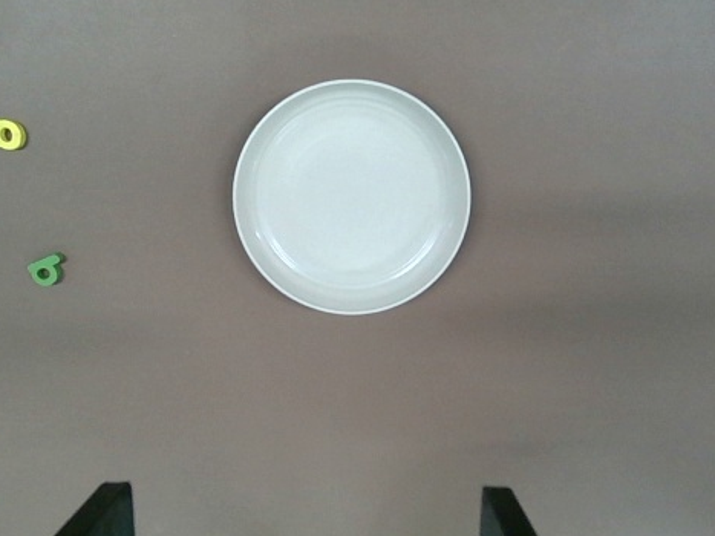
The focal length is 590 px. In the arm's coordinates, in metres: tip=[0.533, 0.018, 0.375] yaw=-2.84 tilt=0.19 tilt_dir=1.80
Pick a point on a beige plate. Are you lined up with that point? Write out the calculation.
Beige plate: pixel (351, 196)
Where the gripper would land: (339, 224)
Gap right in the image ≈ 0.011 m
Gap up in the image ≈ 0.025 m
Image right, in the arm's axes = (cos(yaw), sin(yaw)) = (cos(-2.84), sin(-2.84)) = (-0.955, -0.297)
Image up, in the arm's axes = (-sin(yaw), cos(yaw)) = (0.297, -0.955)
Move = gap right * image right + gap up * image up = 0.011 * (-0.955, -0.297) + 0.025 * (0.297, -0.955) = (-0.003, -0.027) m
Target = tip + move = (0.533, 0.018) + (-0.003, -0.027) = (0.530, -0.009) m
Length of the move = sqrt((-0.003)^2 + (-0.027)^2) = 0.027 m
Lined up (within 0.02 m)? 0.027 >= 0.02, so no
